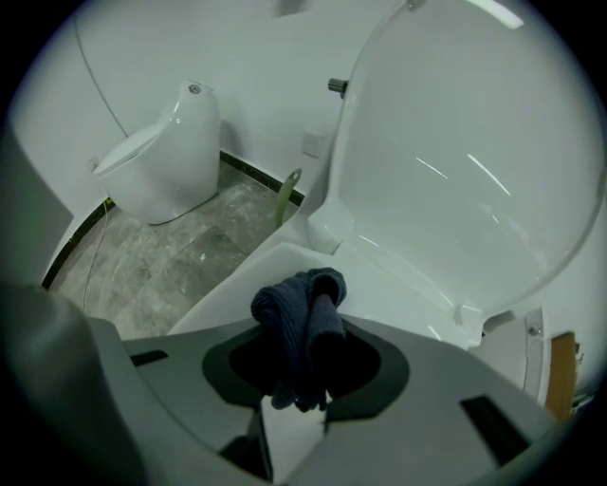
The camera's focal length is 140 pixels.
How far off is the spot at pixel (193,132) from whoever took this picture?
About 403 mm.
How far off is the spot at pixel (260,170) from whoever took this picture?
About 788 mm.
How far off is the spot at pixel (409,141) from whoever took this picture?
About 102 mm.
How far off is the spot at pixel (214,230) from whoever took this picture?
About 631 mm.
